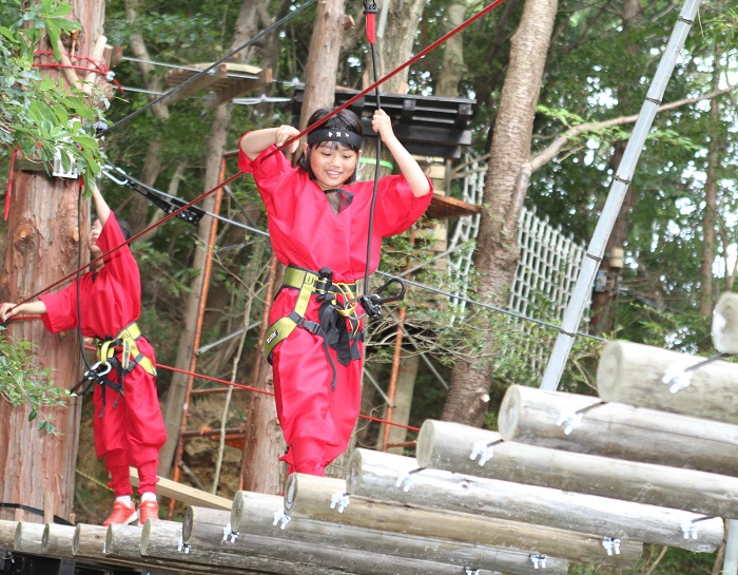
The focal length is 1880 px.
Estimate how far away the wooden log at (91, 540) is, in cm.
748.9
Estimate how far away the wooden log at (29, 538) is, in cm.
813.6
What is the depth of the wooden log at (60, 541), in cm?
786.5
